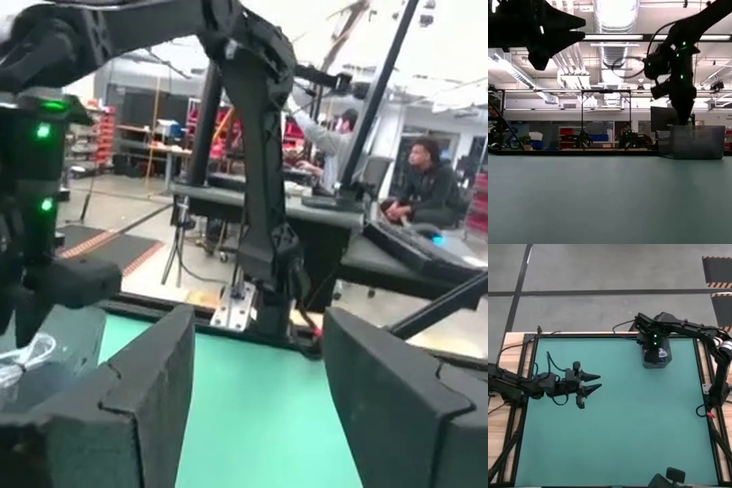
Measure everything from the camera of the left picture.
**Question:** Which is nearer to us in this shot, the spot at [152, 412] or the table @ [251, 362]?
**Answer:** spot at [152, 412]

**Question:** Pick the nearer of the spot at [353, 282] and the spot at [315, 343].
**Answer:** spot at [315, 343]

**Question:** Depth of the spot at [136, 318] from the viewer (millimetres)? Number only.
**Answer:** 648

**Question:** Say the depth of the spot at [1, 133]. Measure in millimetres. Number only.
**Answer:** 321

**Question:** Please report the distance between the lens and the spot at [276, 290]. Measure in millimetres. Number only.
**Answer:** 619

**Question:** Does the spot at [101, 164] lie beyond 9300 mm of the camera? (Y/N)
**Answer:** N

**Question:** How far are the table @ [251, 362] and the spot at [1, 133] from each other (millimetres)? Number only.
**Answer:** 407

